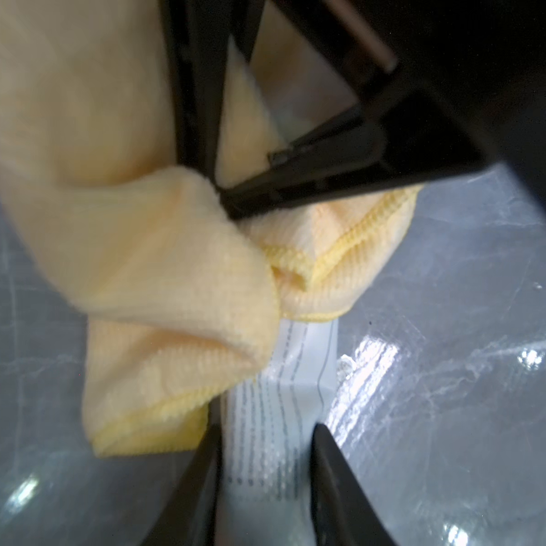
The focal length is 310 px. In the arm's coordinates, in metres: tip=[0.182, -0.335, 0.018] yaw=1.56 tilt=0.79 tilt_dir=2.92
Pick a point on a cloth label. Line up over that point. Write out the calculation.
Cloth label: pixel (285, 360)
Where the gripper would land: (269, 441)
Offset right in the image ≈ 0.001 m
Offset up in the image ≈ 0.022 m
Image right, in the arm's axes = (cos(yaw), sin(yaw)) = (cos(1.56), sin(1.56)) = (0.011, 1.000)
Image up, in the arm's axes = (-sin(yaw), cos(yaw)) = (-1.000, 0.011)
Move = offset right · image right + offset up · image up = 0.001 · (0.011, 1.000) + 0.022 · (-1.000, 0.011) = (-0.022, 0.001) m
Target = tip + move = (0.182, -0.335) + (-0.022, 0.001) = (0.160, -0.334) m
Length of the move = √((-0.022)² + 0.001²) = 0.022 m
Lined up already (within 0.02 m)? 0.022 ≥ 0.02, so no
